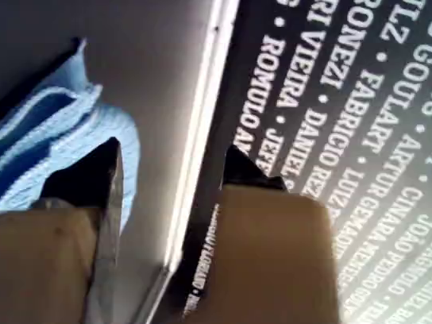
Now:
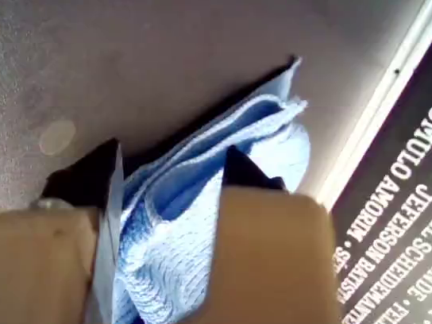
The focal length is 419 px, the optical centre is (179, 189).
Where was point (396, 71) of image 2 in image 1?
[216, 28]
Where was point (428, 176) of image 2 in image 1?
[273, 120]
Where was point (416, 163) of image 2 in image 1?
[260, 110]
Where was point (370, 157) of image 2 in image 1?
[220, 114]
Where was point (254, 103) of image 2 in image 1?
[37, 101]
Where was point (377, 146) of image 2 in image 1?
[223, 102]
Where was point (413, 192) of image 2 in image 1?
[265, 137]
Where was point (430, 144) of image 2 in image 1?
[266, 90]
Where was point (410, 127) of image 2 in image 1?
[246, 78]
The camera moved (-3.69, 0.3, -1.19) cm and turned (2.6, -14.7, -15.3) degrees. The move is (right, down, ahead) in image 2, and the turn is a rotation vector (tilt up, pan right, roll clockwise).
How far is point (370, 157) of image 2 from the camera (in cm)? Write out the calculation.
Same point in image 1: (220, 114)
Lens distortion: small
With the camera's turn undone = (220, 114) rotated by (-2.6, 14.7, 15.3) degrees = (349, 158)
Parallax in x = 349 - 370 = -21 px
Pixels from centre = 349 - 179 = 170 px
Depth = (focal length × move right - pixels from centre × move ahead) / parallax = (419 × (-3.69) - 170 × (-1.19)) / (-21) = (-1546.11 - (-202.3)) / (-21) = -1343.81 / (-21) = 64.0 cm
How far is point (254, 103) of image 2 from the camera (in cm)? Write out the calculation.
Same point in image 1: (37, 101)
Lens distortion: small
With the camera's turn undone = (37, 101) rotated by (-2.6, 14.7, 15.3) degrees = (173, 105)
Parallax in x = 173 - 254 = -81 px
Pixels from centre = 173 - 179 = -6 px
Depth = (focal length × move right - pixels from centre × move ahead) / parallax = (419 × (-3.69) - (-6) × (-1.19)) / (-81) = (-1546.11 - 7.14) / (-81) = -1553.25 / (-81) = 19.2 cm
